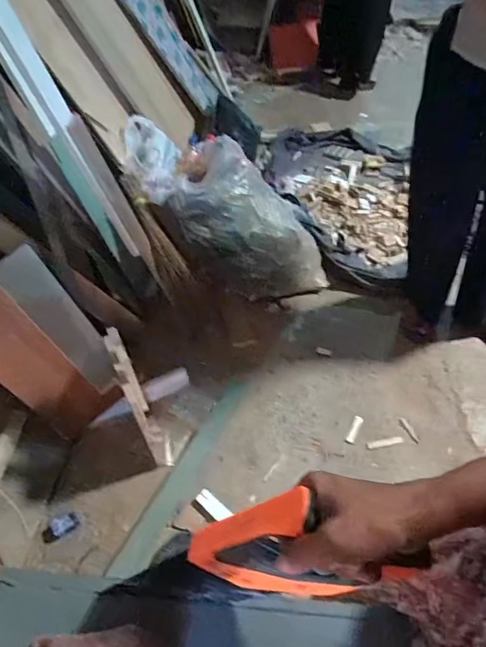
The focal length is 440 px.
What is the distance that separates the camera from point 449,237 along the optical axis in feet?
5.24

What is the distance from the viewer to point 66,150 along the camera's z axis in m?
1.23

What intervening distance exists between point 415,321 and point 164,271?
0.95 m

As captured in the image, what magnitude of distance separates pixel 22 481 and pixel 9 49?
1092mm

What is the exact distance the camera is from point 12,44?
1.03 metres

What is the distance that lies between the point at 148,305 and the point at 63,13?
3.249ft

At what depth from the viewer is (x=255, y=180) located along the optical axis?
1.57 metres

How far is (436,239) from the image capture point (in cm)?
161.1

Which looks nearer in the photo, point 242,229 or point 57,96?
point 57,96

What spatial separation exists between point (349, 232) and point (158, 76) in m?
1.12

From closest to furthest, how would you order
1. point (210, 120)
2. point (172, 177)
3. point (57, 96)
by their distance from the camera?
point (57, 96) < point (172, 177) < point (210, 120)

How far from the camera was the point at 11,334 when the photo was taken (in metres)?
1.09

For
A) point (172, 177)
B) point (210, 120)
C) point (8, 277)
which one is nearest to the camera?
point (8, 277)

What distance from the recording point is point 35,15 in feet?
4.92

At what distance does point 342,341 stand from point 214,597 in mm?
1330

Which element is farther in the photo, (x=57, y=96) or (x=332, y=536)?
(x=57, y=96)

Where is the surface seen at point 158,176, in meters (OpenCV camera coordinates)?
(-0.283, -0.492, 1.490)

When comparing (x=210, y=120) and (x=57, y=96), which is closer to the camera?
(x=57, y=96)

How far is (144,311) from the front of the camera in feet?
5.37

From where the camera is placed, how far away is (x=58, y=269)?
1.41 m

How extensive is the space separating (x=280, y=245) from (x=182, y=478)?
33.73 inches

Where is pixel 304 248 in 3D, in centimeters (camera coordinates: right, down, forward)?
(23.2, -28.0, 165.5)

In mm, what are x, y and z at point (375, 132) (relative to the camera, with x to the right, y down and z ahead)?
(764, -1100, 2547)
